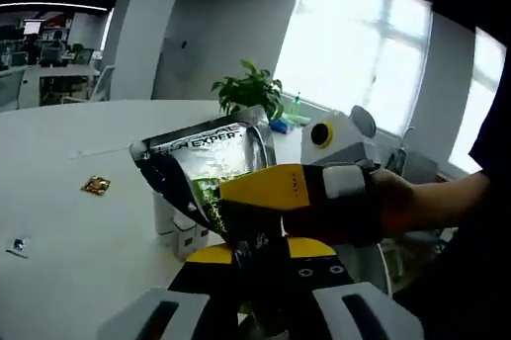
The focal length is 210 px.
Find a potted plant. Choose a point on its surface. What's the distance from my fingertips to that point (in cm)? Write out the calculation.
Where the fingertips would meet: at (252, 223), depth ~ 12.4 cm
Potted plant: at (253, 88), depth ~ 105.3 cm
Forward = object depth - fingertip depth = 105.3 - 12.4 = 92.9 cm
Right of the fingertips ~ -1.6 cm
Down from the fingertips ~ -32.9 cm
Straight-line distance = sqrt(forward**2 + right**2 + down**2) = sqrt(92.9**2 + (-1.6)**2 + (-32.9)**2) = 98.6 cm
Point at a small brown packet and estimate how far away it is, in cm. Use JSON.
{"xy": [95, 185], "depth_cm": 37.3}
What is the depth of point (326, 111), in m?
2.360
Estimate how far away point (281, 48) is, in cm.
252.4
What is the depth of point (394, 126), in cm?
201.3
